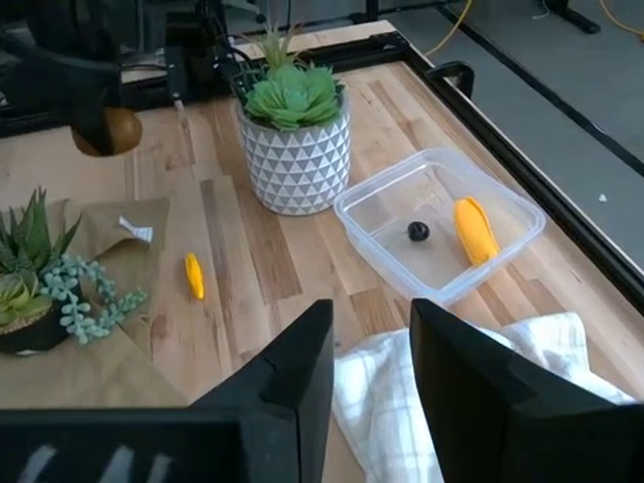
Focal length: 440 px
What distance separates the spot at pixel 552,134 from the camera (inches)? Digits only.
81.3
How far does the spot at pixel 164,303 lie from the point of view of this shot (inches)? Digits only.
18.5
Depth comparison between the spot at pixel 561,208 and the spot at pixel 578,310: which is farther?
spot at pixel 561,208
What's the distance from my viewpoint to the spot at pixel 430,83 (inches)? Digits only.
29.2
Which one is more in the foreground, the spot at pixel 294,373 or the spot at pixel 405,101?
spot at pixel 294,373
Give me the direct distance from the spot at pixel 405,101 to the spot at pixel 294,373. (in inches) Digits only.
28.0
